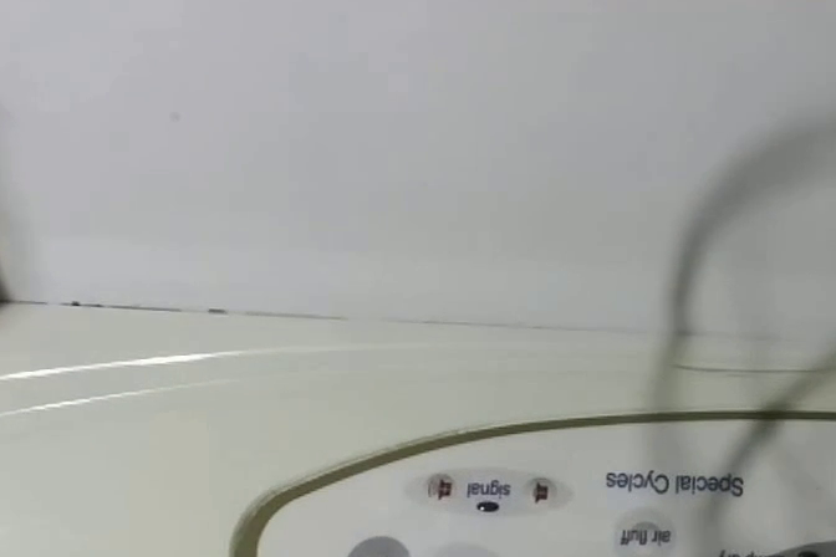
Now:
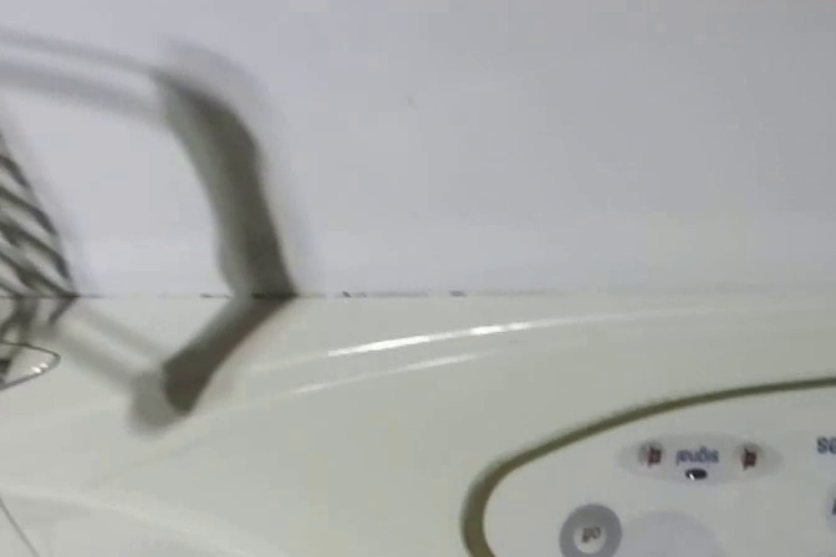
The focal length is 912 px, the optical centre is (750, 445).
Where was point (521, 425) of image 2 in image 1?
[298, 455]
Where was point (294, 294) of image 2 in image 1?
[7, 299]
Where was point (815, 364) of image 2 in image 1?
[603, 402]
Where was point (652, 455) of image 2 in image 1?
[442, 488]
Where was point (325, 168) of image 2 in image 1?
[59, 170]
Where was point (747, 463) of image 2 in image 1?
[538, 496]
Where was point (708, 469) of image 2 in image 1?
[500, 502]
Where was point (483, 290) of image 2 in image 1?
[247, 308]
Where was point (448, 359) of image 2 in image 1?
[208, 381]
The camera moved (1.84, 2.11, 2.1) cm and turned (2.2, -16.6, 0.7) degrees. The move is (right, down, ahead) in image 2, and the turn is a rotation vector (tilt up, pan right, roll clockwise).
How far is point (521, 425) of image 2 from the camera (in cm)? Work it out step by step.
Match in image 1: (298, 455)
Lens distortion: small
With the camera's turn undone = (298, 455) rotated by (-2.2, 16.6, -0.7) degrees = (593, 491)
Shift in x = 593 - 521 = 72 px
Pixels from centre = 593 - 750 = -157 px
Depth = (focal length × move right - pixels from centre × move ahead) / shift = (912 × 1.84 - (-157) × 2.1) / 72 = (1678.08 - (-329.7)) / 72 = 2007.78 / 72 = 27.9 cm
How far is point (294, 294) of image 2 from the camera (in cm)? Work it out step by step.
Match in image 1: (7, 299)
Lens distortion: small
With the camera's turn undone = (7, 299) rotated by (-2.2, 16.6, -0.7) degrees = (372, 361)
Shift in x = 372 - 294 = 78 px
Pixels from centre = 372 - 750 = -378 px
Depth = (focal length × move right - pixels from centre × move ahead) / shift = (912 × 1.84 - (-378) × 2.1) / 78 = (1678.08 - (-793.8)) / 78 = 2471.88 / 78 = 31.7 cm
